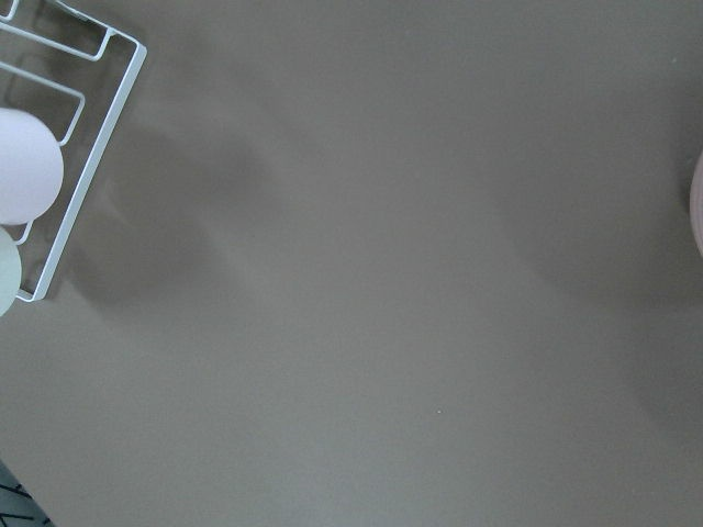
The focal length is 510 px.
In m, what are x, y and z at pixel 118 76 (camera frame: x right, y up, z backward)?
(-0.183, 0.149, -0.400)

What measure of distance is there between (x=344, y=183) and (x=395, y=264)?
75 millimetres

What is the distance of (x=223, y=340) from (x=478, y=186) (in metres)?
0.238

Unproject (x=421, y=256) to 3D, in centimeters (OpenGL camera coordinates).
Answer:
(5.5, 0.8, -40.2)

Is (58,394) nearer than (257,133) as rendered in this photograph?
No

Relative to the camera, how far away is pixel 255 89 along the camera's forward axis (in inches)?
15.64

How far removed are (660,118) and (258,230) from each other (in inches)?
12.58

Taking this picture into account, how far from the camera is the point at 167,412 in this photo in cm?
42.3

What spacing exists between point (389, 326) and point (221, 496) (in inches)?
7.95

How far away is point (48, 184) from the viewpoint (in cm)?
32.3

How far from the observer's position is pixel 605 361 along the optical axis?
40.3 centimetres

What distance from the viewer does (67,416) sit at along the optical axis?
0.428 metres

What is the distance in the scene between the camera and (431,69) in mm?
390

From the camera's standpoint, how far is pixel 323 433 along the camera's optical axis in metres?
0.419

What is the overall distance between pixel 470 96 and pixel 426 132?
43mm

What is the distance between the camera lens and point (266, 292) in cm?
41.1

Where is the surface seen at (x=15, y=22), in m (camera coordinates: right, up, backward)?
(-0.266, 0.193, -0.401)

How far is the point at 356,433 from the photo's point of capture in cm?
41.7

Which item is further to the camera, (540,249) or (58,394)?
(58,394)

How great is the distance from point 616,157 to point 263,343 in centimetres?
31.1
